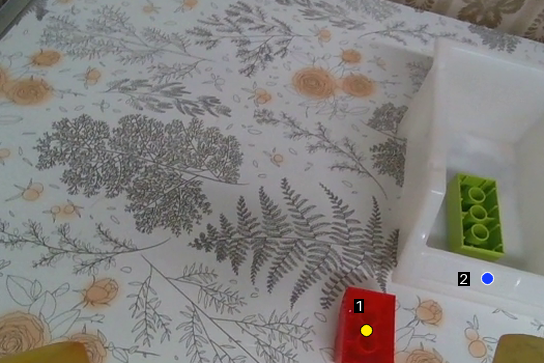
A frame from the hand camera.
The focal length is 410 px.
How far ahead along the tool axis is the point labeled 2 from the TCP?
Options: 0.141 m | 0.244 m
0.141 m

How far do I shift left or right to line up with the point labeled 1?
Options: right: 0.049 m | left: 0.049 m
right: 0.049 m

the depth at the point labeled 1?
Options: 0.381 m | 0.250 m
0.250 m

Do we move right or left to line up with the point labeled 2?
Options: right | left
right

